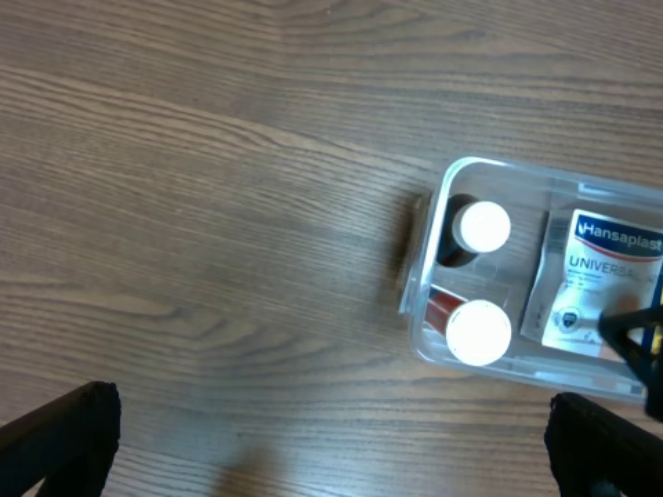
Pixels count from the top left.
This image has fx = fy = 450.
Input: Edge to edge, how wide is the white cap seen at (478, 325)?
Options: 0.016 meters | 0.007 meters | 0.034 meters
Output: 0.034 meters
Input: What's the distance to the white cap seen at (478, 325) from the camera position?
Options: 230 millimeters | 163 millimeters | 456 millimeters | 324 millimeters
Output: 230 millimeters
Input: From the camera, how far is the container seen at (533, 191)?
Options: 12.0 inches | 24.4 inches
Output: 12.0 inches
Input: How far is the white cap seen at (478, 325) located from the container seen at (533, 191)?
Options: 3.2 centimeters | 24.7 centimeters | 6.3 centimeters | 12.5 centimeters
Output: 12.5 centimeters
